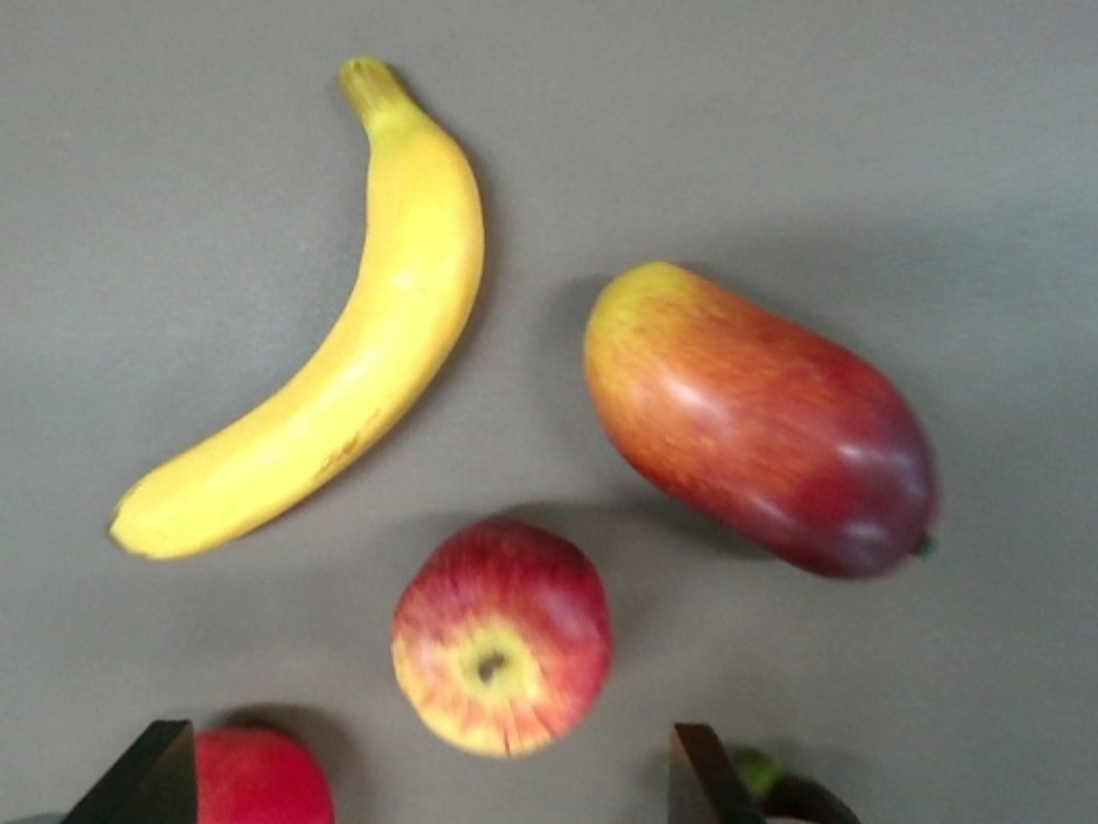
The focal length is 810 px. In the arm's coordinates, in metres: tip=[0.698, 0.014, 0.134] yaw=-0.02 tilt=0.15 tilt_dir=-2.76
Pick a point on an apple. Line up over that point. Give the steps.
Apple: pixel (502, 637)
Where the gripper would land: (482, 635)
Offset right in the picture ~ 0.005 m
Offset up in the picture ~ -0.001 m
Picture right, in the arm's axes = (cos(yaw), sin(yaw)) = (cos(-0.02), sin(-0.02)) = (1.000, -0.020)
Picture up, in the arm's axes = (-sin(yaw), cos(yaw)) = (0.020, 1.000)
Move = offset right * picture right + offset up * picture up = 0.005 * (1.000, -0.020) + (-0.001) * (0.020, 1.000) = (0.005, -0.001) m
New position = tip + move = (0.698, 0.014) + (0.005, -0.001) = (0.703, 0.013) m
Distance to move = sqrt(0.005**2 + (-0.001)**2) = 0.005 m
Lined up to begin with (within 0.02 m)? 0.005 < 0.02, so yes
